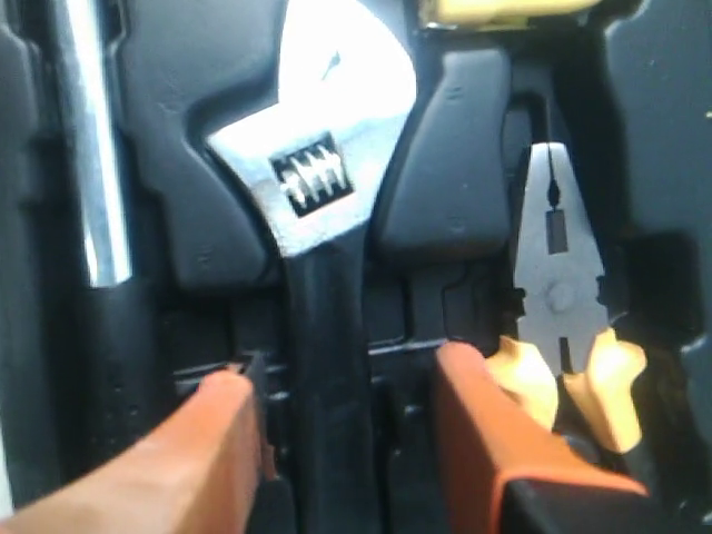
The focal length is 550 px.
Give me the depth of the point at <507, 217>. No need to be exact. 121 mm
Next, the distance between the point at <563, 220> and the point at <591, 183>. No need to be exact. 11 mm
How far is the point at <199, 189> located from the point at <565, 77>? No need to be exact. 86 mm
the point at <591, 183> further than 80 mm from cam yep
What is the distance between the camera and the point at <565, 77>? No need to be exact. 127 mm
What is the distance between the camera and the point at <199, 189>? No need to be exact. 113 mm
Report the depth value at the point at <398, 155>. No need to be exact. 117 mm
